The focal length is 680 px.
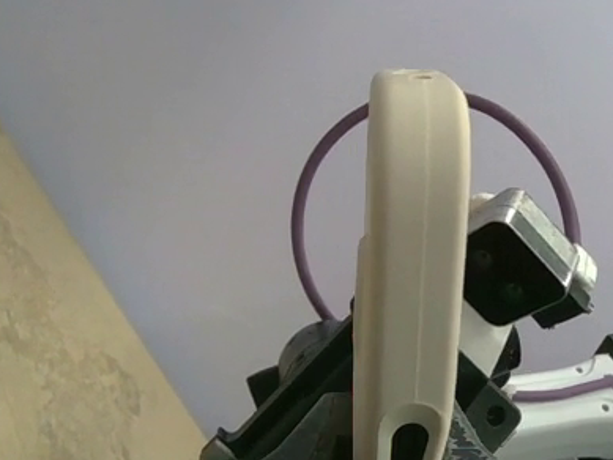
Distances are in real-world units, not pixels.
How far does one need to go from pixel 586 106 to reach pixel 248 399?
1.758 ft

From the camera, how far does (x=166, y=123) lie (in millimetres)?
828

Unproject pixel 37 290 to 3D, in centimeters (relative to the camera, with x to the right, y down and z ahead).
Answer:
(-24.3, 5.8, 67.2)

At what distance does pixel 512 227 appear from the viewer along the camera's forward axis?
23.3 centimetres

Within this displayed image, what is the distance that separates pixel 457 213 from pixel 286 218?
0.735 meters

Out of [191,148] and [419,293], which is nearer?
[419,293]

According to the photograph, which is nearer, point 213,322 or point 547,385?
point 547,385

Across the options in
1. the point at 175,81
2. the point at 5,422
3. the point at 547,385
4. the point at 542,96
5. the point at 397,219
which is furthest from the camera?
the point at 175,81

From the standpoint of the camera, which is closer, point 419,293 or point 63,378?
point 419,293

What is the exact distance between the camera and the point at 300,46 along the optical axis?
80.3 centimetres

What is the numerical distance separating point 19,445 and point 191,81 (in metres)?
0.449

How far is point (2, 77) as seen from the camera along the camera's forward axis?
850 millimetres

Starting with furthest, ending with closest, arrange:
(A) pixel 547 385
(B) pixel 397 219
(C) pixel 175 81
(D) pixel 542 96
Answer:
(C) pixel 175 81 → (D) pixel 542 96 → (A) pixel 547 385 → (B) pixel 397 219

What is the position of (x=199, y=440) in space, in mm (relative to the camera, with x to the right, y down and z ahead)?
(-120, 241, 789)

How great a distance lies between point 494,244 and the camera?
0.239 metres

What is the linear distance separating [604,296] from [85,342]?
57.7 centimetres

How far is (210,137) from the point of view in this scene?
2.697 ft

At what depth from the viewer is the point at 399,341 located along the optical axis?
86 mm

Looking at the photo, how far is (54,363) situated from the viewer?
62.7cm

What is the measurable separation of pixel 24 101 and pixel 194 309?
0.301m

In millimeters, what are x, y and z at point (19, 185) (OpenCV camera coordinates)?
(-292, -44, 772)

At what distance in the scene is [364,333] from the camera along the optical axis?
0.287ft

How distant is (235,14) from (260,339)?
37.4 cm
